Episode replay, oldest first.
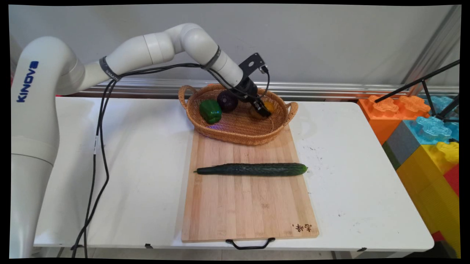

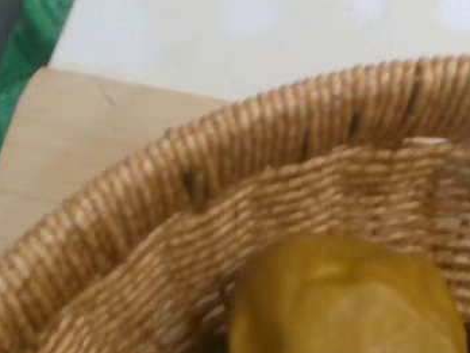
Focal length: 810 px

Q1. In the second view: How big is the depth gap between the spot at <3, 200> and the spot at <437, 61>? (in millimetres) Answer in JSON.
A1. {"value_mm": 66}

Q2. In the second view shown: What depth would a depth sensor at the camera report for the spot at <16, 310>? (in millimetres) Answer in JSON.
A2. {"value_mm": 165}

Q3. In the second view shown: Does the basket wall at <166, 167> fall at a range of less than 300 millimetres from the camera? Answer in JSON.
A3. {"value": true}

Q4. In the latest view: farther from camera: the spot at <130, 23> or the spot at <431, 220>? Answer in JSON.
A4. {"value": "spot at <130, 23>"}

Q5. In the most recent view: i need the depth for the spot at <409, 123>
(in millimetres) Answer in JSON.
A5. {"value_mm": 195}

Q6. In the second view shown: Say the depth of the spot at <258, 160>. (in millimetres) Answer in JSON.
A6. {"value_mm": 190}

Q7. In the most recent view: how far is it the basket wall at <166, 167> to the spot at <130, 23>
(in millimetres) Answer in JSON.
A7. {"value_mm": 139}

